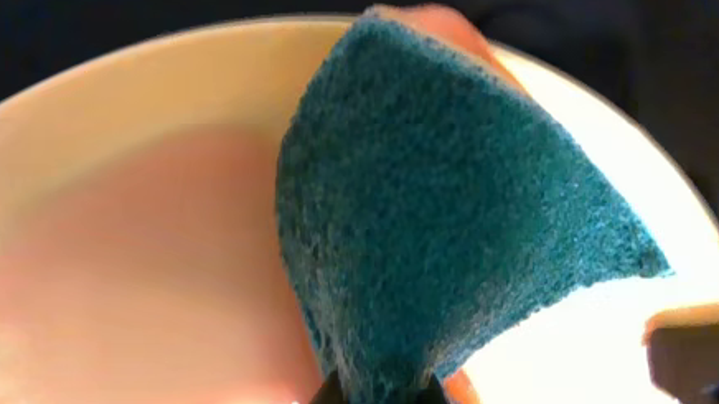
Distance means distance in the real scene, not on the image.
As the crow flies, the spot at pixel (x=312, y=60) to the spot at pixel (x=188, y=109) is 2.3 centimeters.
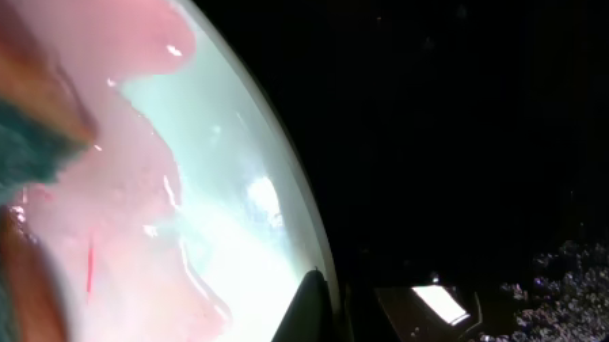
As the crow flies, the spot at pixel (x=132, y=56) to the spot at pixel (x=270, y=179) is 4.0 centimeters.
